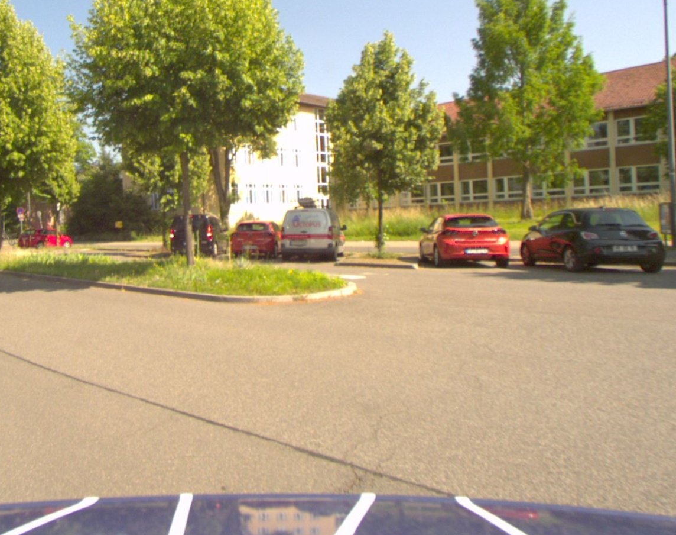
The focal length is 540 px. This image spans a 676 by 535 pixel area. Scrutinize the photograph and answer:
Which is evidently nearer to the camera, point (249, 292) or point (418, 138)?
point (249, 292)

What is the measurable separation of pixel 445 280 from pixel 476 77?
23.5 m

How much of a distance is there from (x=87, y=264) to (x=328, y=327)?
32.1 feet

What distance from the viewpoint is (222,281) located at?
32.9 ft

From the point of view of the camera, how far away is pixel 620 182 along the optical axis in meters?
47.3

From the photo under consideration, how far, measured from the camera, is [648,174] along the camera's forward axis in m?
52.9

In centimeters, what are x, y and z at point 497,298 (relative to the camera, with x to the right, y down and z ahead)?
(250, 49, 1038)

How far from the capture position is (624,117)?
46.6m

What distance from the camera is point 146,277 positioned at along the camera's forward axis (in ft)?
36.8

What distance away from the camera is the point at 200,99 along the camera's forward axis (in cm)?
1035

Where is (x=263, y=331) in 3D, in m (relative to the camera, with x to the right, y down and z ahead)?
(-1.07, 0.87, 7.37)

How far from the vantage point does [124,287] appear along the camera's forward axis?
35.2 feet

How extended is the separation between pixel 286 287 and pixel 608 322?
453cm

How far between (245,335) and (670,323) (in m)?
5.22

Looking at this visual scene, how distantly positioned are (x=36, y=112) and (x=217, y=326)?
43.6 feet

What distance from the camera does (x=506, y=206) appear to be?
5132cm

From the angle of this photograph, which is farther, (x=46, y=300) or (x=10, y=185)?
(x=10, y=185)

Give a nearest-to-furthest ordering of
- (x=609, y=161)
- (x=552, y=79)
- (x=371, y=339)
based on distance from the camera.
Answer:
(x=371, y=339) < (x=552, y=79) < (x=609, y=161)

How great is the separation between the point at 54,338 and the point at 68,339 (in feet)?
0.96

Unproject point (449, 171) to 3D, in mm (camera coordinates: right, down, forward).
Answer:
(9231, -8895, 53444)

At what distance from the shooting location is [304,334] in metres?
7.17

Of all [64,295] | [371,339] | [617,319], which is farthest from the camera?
[64,295]

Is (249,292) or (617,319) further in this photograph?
(249,292)
